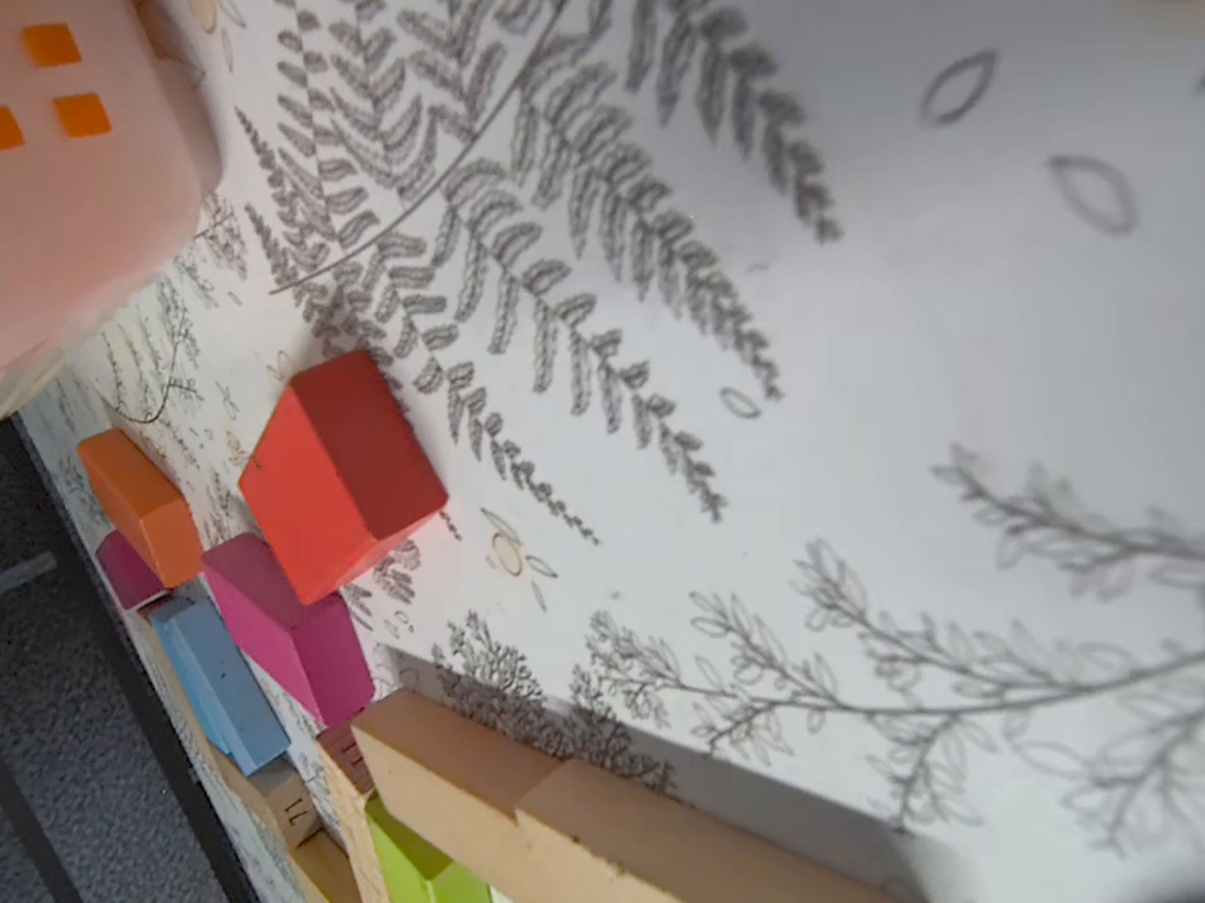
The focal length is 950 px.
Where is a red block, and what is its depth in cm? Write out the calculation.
Pixel: (345, 485)
Endpoints: (286, 390), (379, 559)
Apparent size = sqrt((379 - 286)^2 + (559 - 390)^2) = 193 px
Physical size: about 3.1 cm
Depth = focal length * physical size / apparent size = 950 * 3.1 / 193 = 15.3 cm
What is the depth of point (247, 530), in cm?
27.7
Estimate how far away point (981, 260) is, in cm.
7.6
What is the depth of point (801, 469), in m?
0.100
